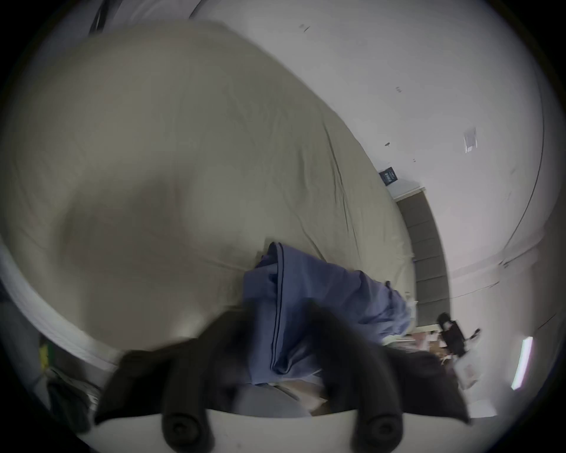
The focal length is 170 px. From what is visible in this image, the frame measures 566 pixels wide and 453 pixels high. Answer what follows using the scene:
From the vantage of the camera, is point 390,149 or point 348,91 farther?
point 390,149

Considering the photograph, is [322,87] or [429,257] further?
[429,257]

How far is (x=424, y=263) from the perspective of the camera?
3.040 feet

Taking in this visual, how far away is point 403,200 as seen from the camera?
128.8 cm

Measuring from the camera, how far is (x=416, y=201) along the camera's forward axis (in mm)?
1184

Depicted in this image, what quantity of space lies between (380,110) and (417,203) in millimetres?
875

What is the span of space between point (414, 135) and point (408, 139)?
56 mm

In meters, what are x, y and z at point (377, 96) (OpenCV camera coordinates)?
(0.586, -0.811, 0.718)

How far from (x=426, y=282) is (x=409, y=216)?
584 millimetres

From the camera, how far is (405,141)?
36.10 inches

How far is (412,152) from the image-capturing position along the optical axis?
972 mm

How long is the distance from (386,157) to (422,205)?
0.547 metres

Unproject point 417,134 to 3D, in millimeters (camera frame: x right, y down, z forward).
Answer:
(975, -670, 831)

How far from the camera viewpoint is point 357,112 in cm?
85.6

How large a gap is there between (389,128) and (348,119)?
306 mm

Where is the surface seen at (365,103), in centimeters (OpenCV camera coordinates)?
(52.4, -78.1, 78.7)

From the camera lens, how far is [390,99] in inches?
27.73

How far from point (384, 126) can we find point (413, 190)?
0.760 m

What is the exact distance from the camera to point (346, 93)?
0.761 meters

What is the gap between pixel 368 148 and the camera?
107.5cm
